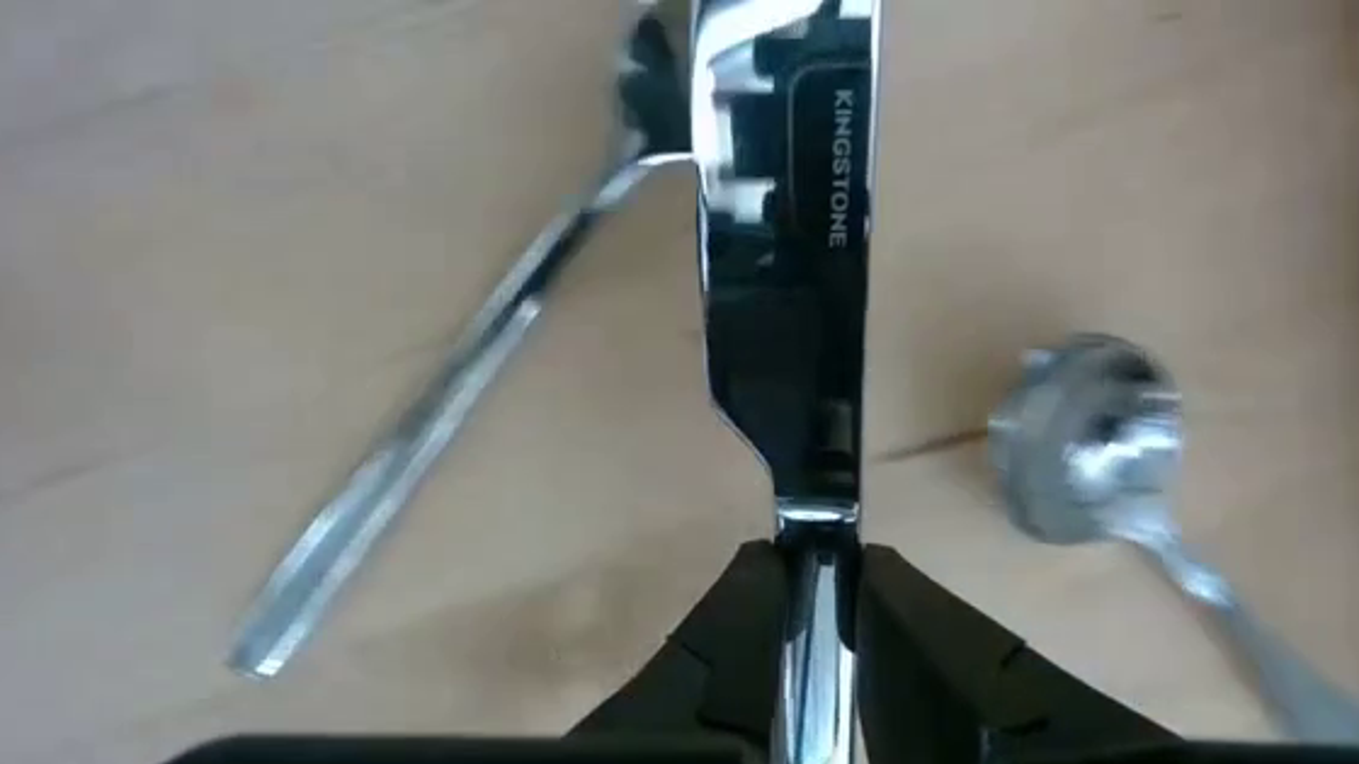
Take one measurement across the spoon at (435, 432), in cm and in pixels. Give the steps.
Real size ≈ 12.6 cm
Endpoints: (297, 649), (678, 52)
Apparent size = √((678 - 297)² + (649 - 52)²) = 708 px
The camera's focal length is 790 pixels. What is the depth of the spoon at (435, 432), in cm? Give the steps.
Depth = focal length · real size / apparent size = 790 · 12.6 / 708 = 14.1 cm
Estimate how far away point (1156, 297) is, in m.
0.15
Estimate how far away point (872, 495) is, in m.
0.15
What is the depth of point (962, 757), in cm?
6.0
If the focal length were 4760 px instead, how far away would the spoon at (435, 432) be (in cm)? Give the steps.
Depth = focal length · real size / apparent size = 4760 · 12.6 / 708 = 84.7 cm
